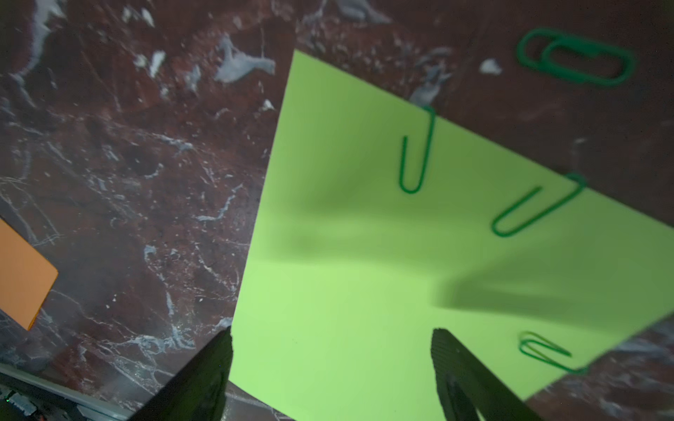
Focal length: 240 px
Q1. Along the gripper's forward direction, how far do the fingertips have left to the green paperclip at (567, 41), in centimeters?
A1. 1.4 centimeters

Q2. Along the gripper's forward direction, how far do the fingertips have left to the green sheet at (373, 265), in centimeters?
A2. 2.3 centimeters

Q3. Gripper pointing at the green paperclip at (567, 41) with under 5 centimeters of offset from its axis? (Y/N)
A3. N

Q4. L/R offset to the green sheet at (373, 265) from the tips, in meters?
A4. Right: 0.018 meters

